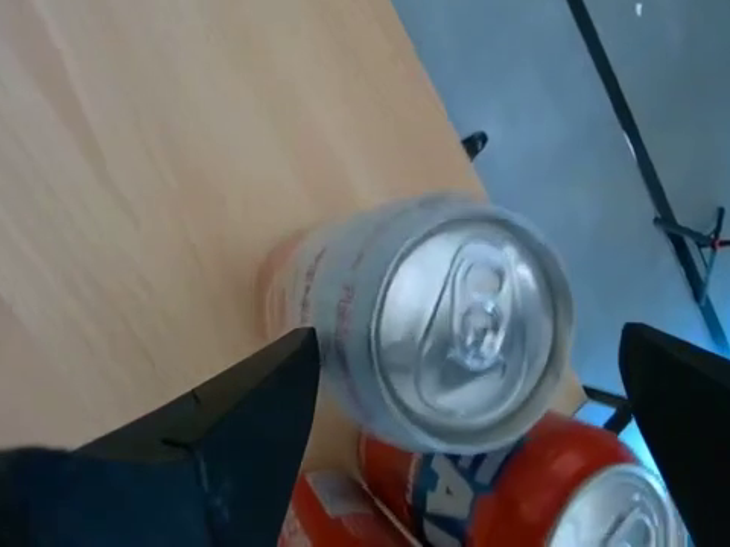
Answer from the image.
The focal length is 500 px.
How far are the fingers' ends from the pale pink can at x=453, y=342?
0.7 centimetres
